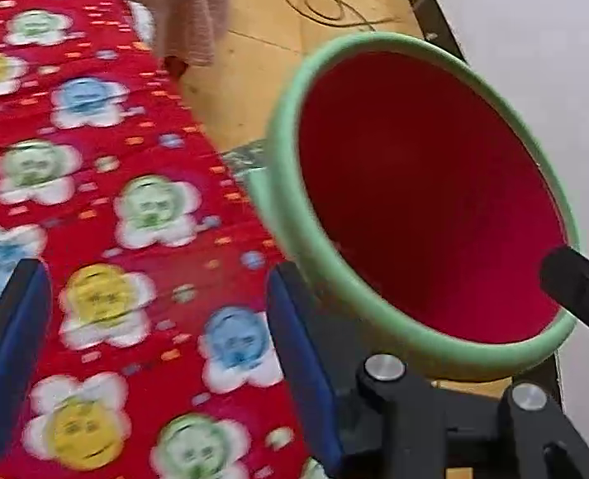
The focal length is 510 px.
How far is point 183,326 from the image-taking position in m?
0.205

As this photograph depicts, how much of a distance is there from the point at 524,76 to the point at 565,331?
3.647 feet

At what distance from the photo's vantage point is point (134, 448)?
17.2cm

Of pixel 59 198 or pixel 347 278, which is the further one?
pixel 347 278

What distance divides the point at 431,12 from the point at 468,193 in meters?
1.455

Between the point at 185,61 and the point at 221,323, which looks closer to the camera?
the point at 221,323

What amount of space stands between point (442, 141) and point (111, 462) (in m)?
0.356

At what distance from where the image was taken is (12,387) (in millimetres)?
78

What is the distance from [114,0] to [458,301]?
37.9cm

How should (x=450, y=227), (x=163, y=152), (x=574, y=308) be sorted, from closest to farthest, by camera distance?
(x=574, y=308), (x=163, y=152), (x=450, y=227)

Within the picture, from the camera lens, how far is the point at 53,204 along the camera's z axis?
0.677 feet

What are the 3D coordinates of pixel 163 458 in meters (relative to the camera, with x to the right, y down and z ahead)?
(-0.043, 0.084, 0.175)

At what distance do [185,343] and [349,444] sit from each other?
13.6 centimetres

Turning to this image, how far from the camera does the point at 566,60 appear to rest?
1.045 m

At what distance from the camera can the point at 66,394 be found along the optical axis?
172 millimetres

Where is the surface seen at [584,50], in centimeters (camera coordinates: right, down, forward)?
(70.3, -37.9, 98.8)

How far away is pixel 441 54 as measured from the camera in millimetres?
367

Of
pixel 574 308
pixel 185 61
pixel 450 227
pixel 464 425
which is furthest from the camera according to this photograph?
pixel 185 61

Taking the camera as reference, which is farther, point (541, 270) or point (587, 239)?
point (587, 239)

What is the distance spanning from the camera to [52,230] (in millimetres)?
201

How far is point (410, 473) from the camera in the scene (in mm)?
66

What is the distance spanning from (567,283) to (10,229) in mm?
224

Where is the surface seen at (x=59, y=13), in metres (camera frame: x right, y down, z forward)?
(-0.144, -0.140, 0.269)
